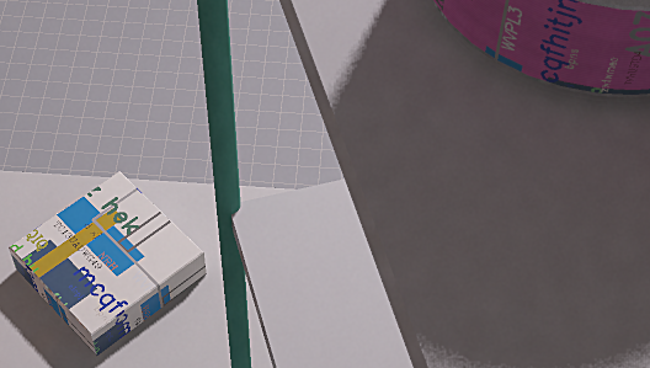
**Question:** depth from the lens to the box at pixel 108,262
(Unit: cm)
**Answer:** 77

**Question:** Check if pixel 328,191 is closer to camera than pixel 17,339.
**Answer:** Yes.

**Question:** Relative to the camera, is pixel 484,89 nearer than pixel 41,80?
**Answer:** Yes.

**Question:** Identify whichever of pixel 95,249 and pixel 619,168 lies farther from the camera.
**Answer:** pixel 95,249

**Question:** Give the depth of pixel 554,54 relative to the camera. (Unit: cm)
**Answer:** 26

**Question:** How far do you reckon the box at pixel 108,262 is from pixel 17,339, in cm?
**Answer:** 7

